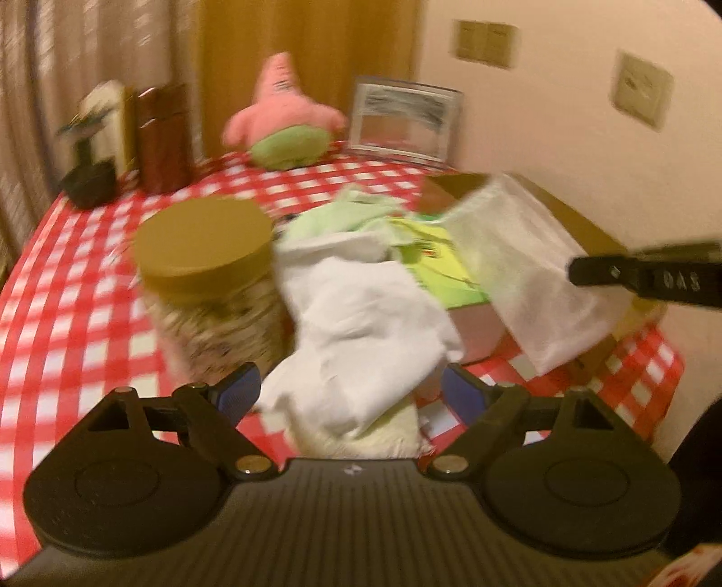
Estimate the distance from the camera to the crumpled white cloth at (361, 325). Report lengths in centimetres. 18.6 cm.
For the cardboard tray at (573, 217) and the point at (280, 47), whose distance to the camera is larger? The point at (280, 47).
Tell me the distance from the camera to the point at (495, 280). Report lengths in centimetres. 22.0 cm.
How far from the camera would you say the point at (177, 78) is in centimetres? 106.9 cm.
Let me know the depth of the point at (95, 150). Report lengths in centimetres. 43.3 cm.
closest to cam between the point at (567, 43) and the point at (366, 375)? The point at (366, 375).
